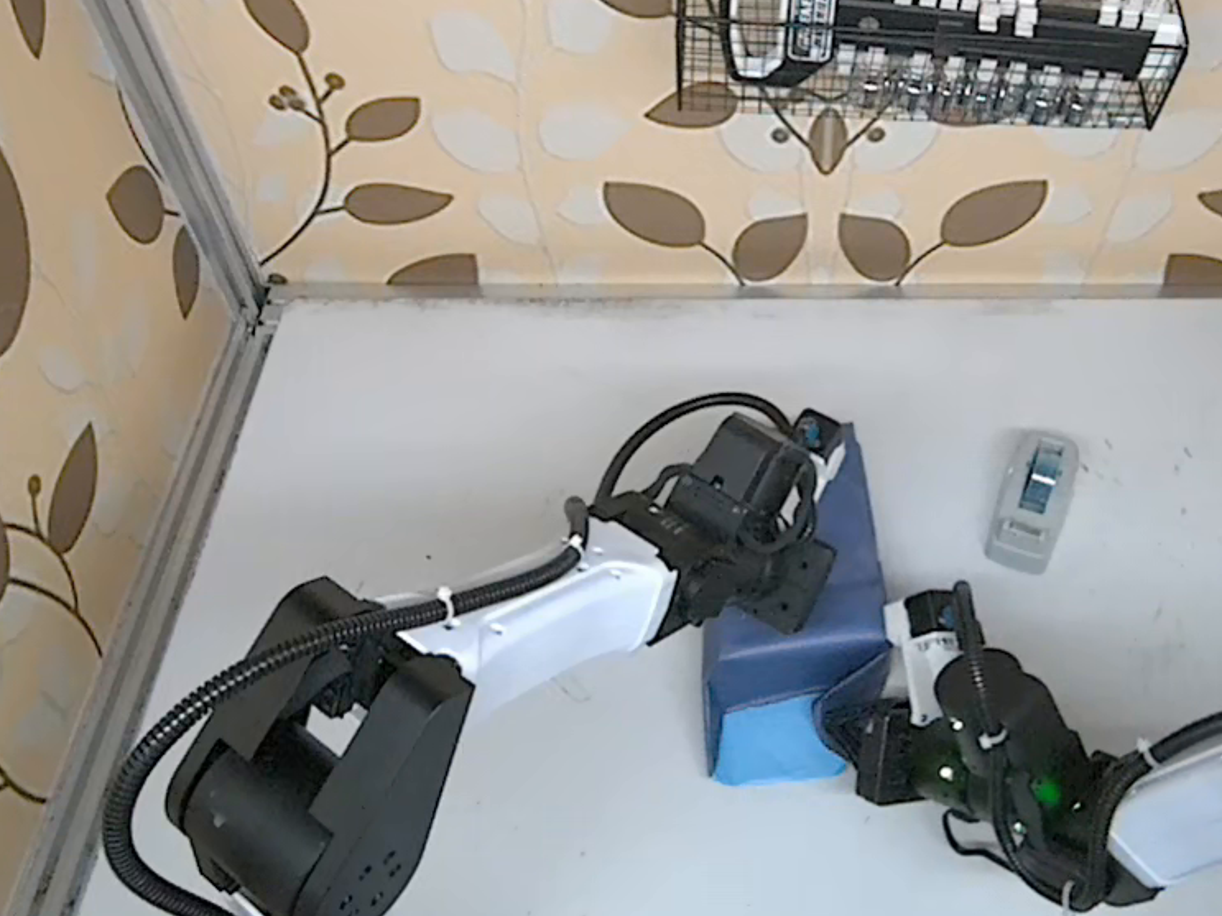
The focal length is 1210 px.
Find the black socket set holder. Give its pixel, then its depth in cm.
(944, 35), 84.6 cm
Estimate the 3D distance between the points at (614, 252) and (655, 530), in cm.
59.3
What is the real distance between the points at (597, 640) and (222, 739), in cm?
18.0
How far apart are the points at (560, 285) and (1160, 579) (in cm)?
65.4
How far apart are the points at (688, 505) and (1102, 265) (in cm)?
67.3
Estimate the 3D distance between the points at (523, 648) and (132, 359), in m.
0.687
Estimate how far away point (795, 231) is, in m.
1.202
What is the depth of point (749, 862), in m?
0.917
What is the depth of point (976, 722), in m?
0.728
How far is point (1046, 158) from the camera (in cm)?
114.0
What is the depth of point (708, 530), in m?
0.730
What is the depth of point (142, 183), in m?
1.093
